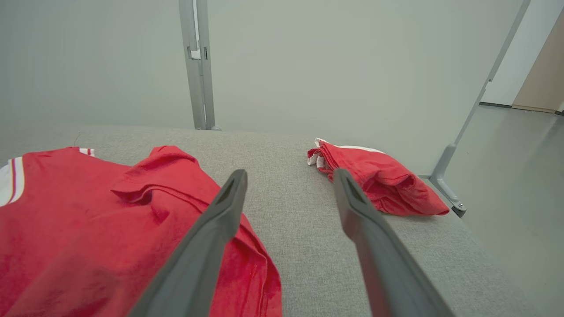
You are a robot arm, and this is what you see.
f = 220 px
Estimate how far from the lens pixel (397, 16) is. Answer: I'd estimate 23.4 in.
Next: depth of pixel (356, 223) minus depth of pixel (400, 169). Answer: Roughly -7.1 in.
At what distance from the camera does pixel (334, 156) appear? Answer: Depth: 12.5 in.
